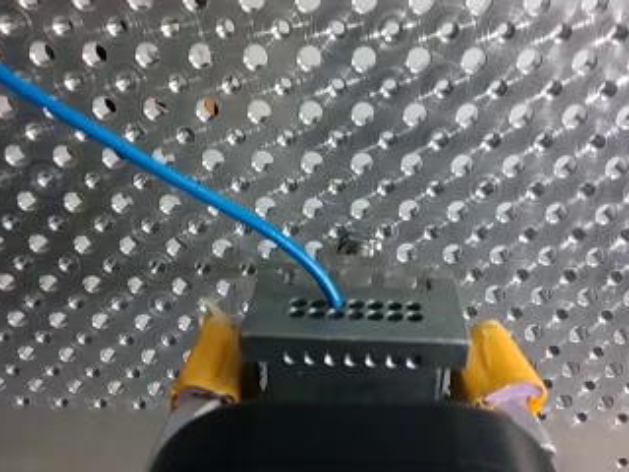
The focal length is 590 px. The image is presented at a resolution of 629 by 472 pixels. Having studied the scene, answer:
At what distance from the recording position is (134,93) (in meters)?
0.223

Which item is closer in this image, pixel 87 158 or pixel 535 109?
pixel 535 109

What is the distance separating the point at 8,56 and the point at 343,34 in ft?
0.393

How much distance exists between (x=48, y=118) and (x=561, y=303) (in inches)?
8.53

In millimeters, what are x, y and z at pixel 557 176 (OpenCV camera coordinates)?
(93, -23, 223)

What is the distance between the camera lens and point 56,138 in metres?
0.232

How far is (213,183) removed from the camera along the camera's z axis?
0.235 metres

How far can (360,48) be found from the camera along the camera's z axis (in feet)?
0.688

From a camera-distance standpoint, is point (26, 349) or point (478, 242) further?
point (26, 349)

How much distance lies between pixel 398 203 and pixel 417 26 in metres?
0.065

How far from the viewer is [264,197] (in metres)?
0.236

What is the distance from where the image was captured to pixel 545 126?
8.48 inches

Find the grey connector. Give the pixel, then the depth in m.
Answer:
[354, 329], 0.104 m

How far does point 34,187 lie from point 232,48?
0.098 m

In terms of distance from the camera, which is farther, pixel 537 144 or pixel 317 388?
pixel 537 144

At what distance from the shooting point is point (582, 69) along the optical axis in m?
0.207

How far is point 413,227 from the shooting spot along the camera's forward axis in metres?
0.236

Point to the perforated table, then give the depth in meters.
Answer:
(567, 148), 0.218 meters

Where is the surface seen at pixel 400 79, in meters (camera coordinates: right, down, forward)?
(0.031, -0.056, 0.213)
